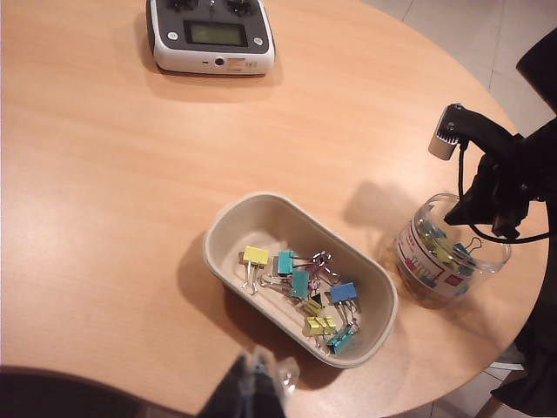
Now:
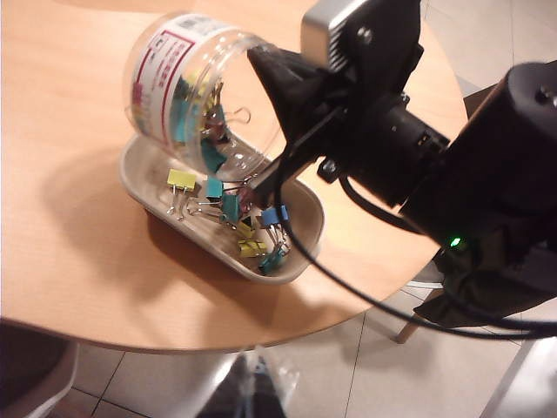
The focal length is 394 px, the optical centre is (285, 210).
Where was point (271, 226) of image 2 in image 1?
[340, 303]
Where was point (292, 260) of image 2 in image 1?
[362, 341]
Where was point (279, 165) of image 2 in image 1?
moved
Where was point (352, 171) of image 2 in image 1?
moved
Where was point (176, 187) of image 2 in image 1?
[251, 263]
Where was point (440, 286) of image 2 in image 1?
[521, 367]
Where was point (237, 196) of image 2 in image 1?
[306, 272]
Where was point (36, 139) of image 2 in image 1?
[135, 217]
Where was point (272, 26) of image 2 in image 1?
[342, 110]
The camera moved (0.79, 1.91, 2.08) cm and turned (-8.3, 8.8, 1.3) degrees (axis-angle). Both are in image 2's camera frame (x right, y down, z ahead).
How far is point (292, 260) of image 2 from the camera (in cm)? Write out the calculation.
In image 1: (362, 341)
Lens distortion: small
Without the rotation = (362, 341) rotated by (8.3, -8.8, -1.3) degrees = (301, 277)
Disparity in y = 277 - 260 = 17 px
Pixels from centre = 277 - 210 = 67 px
Depth = (focal length * move down - pixels from centre * move ahead) / disparity = (394 * 1.91 - 67 * 2.08) / 17 = (752.54 - 139.36) / 17 = 613.18 / 17 = 36.1 cm
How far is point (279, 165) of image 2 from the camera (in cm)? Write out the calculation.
In image 1: it moved, so can't triangulate
Estimated depth ~ 24.5 cm
